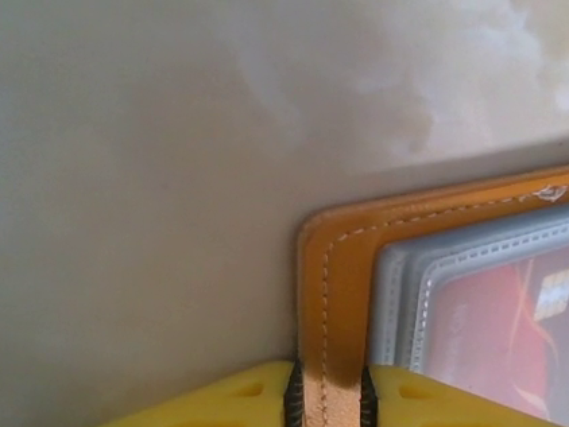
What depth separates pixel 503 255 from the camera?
3.39 inches

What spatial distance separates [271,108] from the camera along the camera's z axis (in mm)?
70

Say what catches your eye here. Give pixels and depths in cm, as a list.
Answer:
- card holder (335, 272): 8.2 cm

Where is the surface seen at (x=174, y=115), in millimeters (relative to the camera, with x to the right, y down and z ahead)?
(-13, -12, 66)

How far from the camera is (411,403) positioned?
7.4cm

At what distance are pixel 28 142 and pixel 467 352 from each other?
7.8 cm

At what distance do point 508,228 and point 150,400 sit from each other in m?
0.065

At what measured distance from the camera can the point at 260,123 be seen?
2.76 inches

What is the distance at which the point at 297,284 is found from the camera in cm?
8.6

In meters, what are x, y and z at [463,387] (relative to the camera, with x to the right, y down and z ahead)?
(0.034, 0.033, 0.100)

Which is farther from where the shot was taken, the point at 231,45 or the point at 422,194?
the point at 422,194

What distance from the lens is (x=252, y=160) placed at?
0.238 ft

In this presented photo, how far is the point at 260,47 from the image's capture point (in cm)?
6.5

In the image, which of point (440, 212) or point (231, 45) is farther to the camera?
point (440, 212)

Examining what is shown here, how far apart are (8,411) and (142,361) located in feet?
0.062

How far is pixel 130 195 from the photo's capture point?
0.226ft
